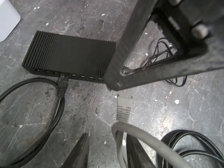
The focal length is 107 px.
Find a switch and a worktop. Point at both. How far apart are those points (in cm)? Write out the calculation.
Switch: at (69, 55), depth: about 17.3 cm
Worktop: at (87, 14), depth: about 24.1 cm
Offset across the image: about 10.3 cm
Depth offset = 24.1 - 17.3 = 6.8 cm
Distance = sqrt(offset across the image^2 + depth offset^2) = sqrt(10.3^2 + 6.8^2) = 12.3 cm
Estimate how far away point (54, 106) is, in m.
0.170
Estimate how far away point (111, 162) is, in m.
0.149
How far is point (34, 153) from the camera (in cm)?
13.5
